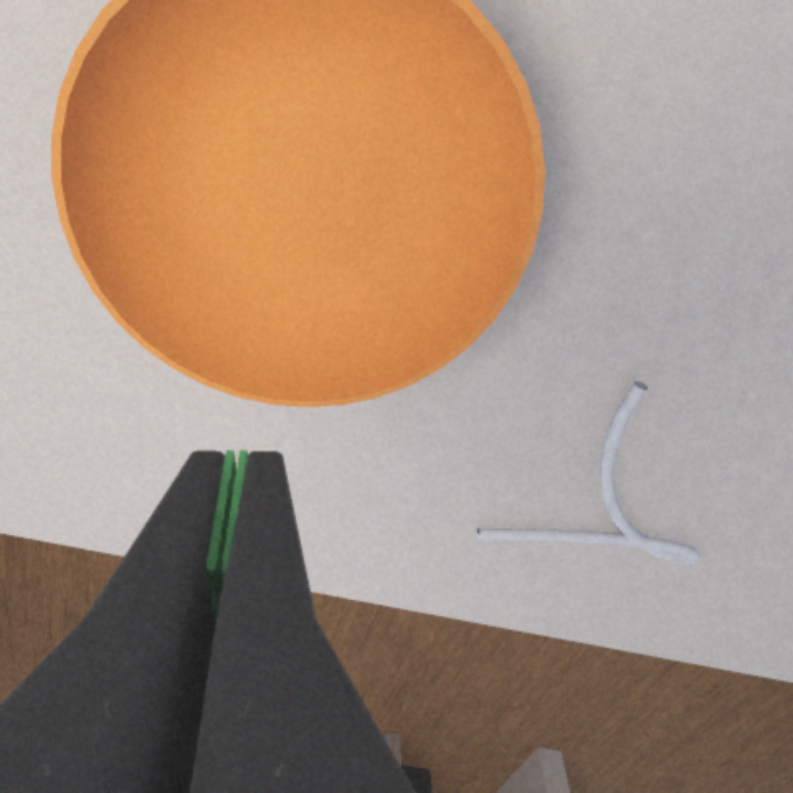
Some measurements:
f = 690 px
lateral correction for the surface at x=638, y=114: right
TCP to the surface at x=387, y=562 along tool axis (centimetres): 16
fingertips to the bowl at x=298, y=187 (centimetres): 17
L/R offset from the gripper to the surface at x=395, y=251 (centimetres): 4 to the right
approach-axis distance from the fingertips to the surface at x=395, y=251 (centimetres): 16
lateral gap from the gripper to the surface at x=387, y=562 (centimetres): 5 to the right
